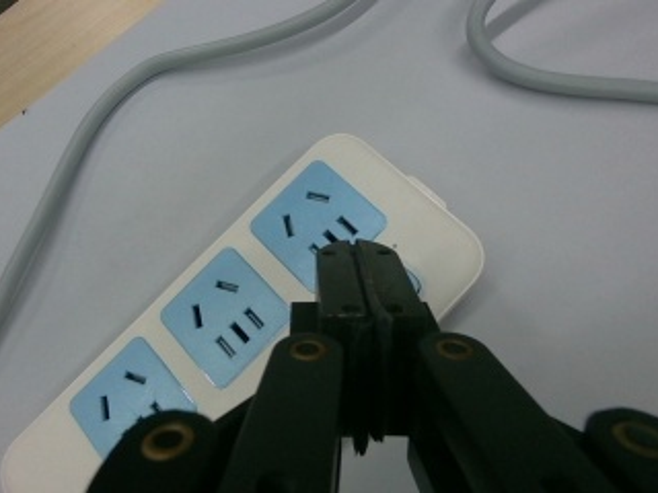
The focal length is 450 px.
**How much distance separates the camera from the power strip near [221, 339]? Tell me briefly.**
Seen from the camera, the power strip near [221, 339] lies at a depth of 14.3 centimetres.

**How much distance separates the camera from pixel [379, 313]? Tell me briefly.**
Seen from the camera, pixel [379, 313] lies at a depth of 8.1 centimetres.

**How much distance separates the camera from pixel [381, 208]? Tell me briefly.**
Seen from the camera, pixel [381, 208] lies at a depth of 14.6 centimetres.

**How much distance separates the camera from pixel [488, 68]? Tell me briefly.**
Seen from the camera, pixel [488, 68] lies at a depth of 18.5 centimetres.

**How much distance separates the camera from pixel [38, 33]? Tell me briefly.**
Seen from the camera, pixel [38, 33] lies at a depth of 26.6 centimetres.

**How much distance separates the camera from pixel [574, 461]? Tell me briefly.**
Seen from the camera, pixel [574, 461] lies at a depth of 5.0 centimetres.

